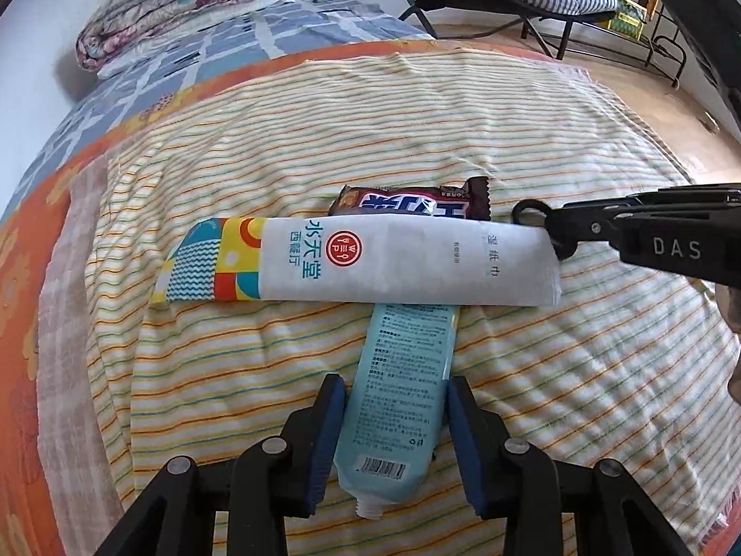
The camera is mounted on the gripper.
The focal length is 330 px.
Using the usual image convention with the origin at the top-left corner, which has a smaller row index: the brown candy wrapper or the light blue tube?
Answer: the brown candy wrapper
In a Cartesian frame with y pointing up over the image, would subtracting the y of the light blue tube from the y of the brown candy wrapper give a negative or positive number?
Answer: positive
